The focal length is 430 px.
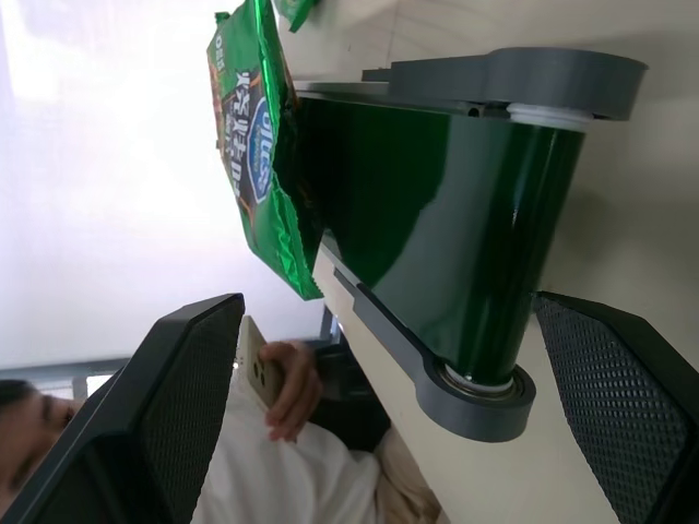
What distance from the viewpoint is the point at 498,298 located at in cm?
11.2

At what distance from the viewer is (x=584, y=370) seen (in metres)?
0.080

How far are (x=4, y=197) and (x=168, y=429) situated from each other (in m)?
0.979

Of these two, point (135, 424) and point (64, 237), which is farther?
point (64, 237)

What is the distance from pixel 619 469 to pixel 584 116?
2.82 inches

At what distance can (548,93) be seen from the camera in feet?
0.295

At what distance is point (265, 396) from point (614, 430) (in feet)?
1.411

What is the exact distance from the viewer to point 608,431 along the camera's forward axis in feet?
0.239

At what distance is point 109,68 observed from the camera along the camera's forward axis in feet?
2.502

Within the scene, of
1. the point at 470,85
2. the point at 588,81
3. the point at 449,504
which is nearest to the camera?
the point at 588,81

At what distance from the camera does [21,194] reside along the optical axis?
0.805 meters

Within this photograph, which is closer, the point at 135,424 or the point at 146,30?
the point at 135,424

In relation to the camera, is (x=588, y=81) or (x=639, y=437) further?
(x=588, y=81)

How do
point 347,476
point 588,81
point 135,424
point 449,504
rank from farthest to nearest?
point 347,476, point 449,504, point 588,81, point 135,424

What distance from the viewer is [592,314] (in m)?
0.079

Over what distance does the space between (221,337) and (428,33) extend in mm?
245

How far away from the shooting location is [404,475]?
656 mm

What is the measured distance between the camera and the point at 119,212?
859mm

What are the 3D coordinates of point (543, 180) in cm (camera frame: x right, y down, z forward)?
(4.6, -2.0, 10.0)

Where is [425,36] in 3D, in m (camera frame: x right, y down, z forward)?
(0.048, -0.143, 0.263)

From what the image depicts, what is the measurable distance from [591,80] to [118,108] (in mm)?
892

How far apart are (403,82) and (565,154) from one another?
0.066 m

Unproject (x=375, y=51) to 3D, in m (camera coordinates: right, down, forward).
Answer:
(0.020, -0.165, 0.325)
